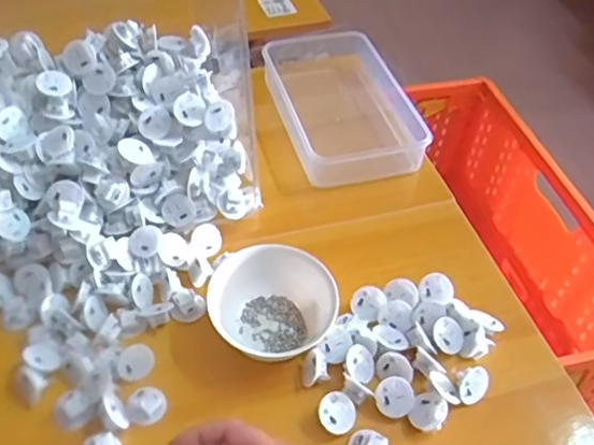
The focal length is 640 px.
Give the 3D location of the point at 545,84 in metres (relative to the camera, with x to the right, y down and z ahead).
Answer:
(0.608, -0.340, 1.595)

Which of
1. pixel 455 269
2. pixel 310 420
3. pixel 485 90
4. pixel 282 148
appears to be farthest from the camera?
pixel 485 90

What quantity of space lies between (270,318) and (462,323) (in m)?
0.176

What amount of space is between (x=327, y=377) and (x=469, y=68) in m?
1.315

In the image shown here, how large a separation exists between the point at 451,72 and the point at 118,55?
1246 millimetres

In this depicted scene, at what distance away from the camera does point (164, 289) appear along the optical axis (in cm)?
60.8

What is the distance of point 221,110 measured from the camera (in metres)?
0.628

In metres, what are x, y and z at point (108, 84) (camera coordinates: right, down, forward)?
(-0.189, -0.138, 0.629)

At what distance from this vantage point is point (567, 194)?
1.025m

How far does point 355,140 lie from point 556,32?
106.4cm

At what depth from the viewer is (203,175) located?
63.7 centimetres

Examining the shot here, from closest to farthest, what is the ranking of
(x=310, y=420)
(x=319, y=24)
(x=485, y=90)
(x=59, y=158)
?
(x=310, y=420)
(x=59, y=158)
(x=319, y=24)
(x=485, y=90)

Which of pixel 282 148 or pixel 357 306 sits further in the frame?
pixel 282 148

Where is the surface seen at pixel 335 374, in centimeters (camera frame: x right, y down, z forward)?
(3.3, 13.3, 55.9)

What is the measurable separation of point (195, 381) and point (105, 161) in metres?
0.223

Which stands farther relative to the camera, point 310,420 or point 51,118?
point 51,118

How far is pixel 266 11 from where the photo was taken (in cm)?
95.1

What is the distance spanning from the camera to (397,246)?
68.6 cm

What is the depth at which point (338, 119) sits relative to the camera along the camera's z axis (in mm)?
785

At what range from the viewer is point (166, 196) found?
2.066 feet

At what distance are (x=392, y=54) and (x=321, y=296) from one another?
1.315 m

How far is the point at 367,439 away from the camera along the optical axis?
0.521 m

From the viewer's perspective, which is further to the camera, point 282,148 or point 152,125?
point 282,148
